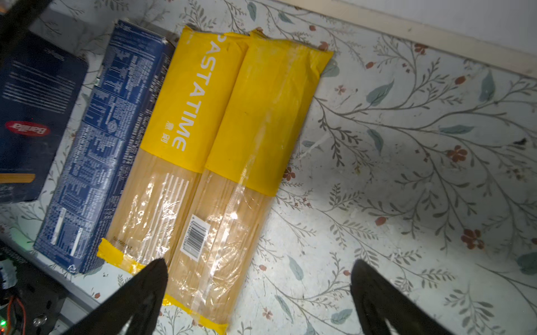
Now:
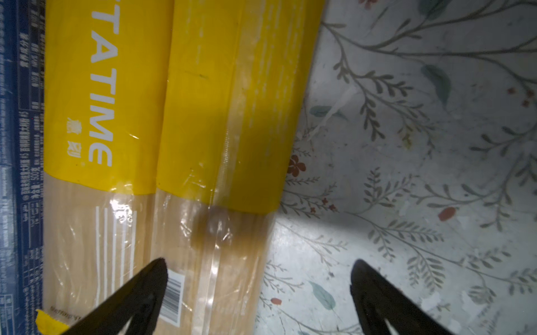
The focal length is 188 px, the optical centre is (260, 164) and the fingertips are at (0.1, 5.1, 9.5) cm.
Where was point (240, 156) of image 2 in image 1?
[257, 157]
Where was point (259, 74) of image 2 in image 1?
[275, 117]
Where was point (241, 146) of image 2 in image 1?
[259, 152]
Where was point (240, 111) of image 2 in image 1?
[262, 134]
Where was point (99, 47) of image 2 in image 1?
[195, 89]
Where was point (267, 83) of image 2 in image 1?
[278, 122]
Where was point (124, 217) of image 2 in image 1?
[180, 183]
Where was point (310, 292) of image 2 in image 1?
[287, 264]
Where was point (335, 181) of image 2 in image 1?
[312, 187]
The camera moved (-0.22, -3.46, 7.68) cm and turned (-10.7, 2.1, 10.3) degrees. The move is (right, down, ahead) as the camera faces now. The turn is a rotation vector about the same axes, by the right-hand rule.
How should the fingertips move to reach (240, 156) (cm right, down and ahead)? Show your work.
Match in image 1: (257, 157)
Lens distortion: small
With the camera's turn undone = (257, 157) rotated by (10.7, -2.1, -10.3) degrees = (246, 123)
Disparity in y = 123 - 156 = -33 px
Pixels from centre = 123 - 164 = -41 px
Depth = (focal length * move down - pixels from centre * move ahead) / disparity = (188 * (-3.46) - (-41) * 7.68) / (-33) = (-650.48 - (-314.88)) / (-33) = -335.6 / (-33) = 10.2 cm
Right of the camera = (x - centre x) * depth / focal length = (240 - 260) * 10.2 / 188 = -1.1 cm
Down from the camera = (y - centre y) * depth / focal length = (156 - 164) * 10.2 / 188 = -0.4 cm
Offset = (right, down, depth) - fingertips = (-1.1, -0.4, 10.2) - (0.1, 5.1, 9.5) = (-1.2, -5.5, 0.7) cm
If I closed now, would that point be between the fingertips? no
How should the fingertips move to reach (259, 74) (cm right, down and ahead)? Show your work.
Match in image 1: (275, 117)
Lens distortion: small
With the camera's turn undone = (275, 117) rotated by (10.7, -2.1, -10.3) degrees = (256, 76)
Disparity in x = 256 - 259 = -3 px, too small to triangulate
Estimated depth: about 9.4 cm
Right of the camera: about -0.1 cm
Down from the camera: about -4.2 cm
Offset = (right, down, depth) - fingertips = (-0.1, -4.2, 9.4) - (0.1, 5.1, 9.5) = (-0.2, -9.3, -0.1) cm
If I closed now, would that point be between the fingertips? no
